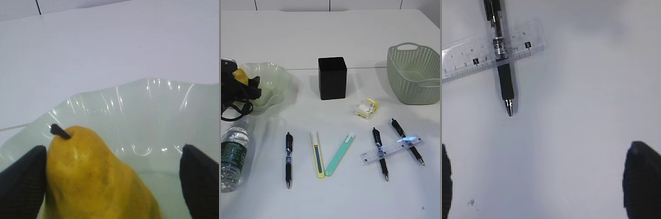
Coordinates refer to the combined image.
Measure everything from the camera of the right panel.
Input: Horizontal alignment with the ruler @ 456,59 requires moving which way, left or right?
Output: left
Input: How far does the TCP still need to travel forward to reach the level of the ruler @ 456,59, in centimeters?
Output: 18.7 centimetres
